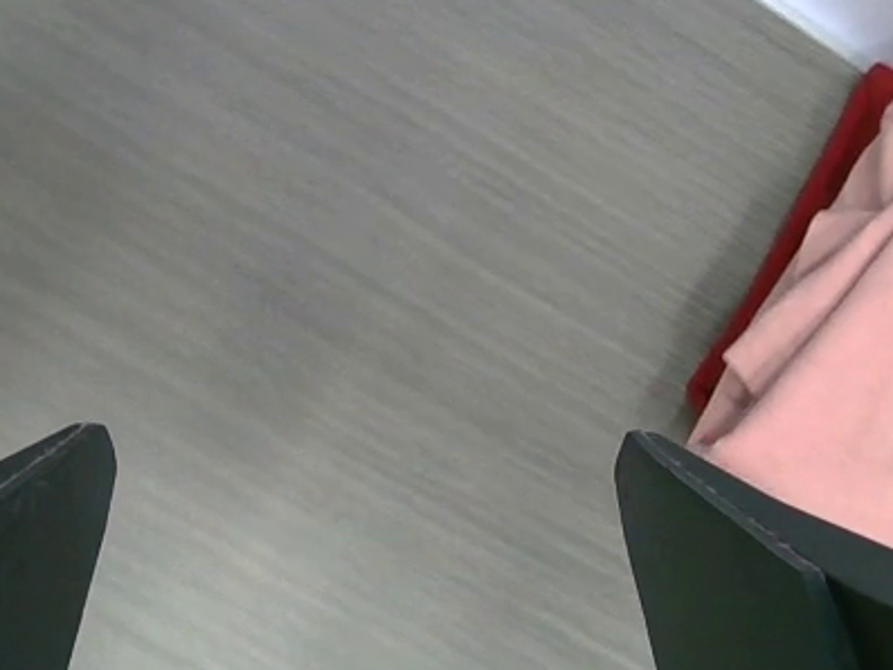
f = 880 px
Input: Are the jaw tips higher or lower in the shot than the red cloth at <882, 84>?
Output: lower
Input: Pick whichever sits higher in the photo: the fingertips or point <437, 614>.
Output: the fingertips
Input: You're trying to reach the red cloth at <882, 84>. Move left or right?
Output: right
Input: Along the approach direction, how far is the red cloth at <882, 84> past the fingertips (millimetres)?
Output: about 301 mm
